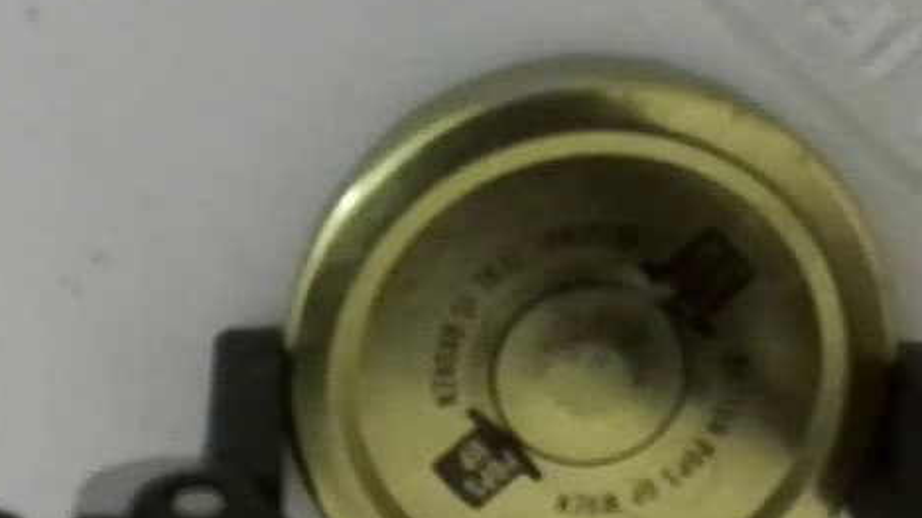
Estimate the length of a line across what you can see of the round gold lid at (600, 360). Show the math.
True size ≈ 6.2 cm
Edge pixels: (314, 246), (854, 462)
Apparent size = √((854 - 314)² + (462 - 246)²) = 582 px
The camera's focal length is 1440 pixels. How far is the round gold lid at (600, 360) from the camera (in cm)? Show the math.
Distance from the camera = focal length × true size / apparent size = 1440 × 6.2 / 582 = 15.3 cm
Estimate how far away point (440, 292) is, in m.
0.152
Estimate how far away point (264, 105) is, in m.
0.157
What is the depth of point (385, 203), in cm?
15.0
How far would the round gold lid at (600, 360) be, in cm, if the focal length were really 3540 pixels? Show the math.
Distance from the camera = focal length × true size / apparent size = 3540 × 6.2 / 582 = 37.7 cm
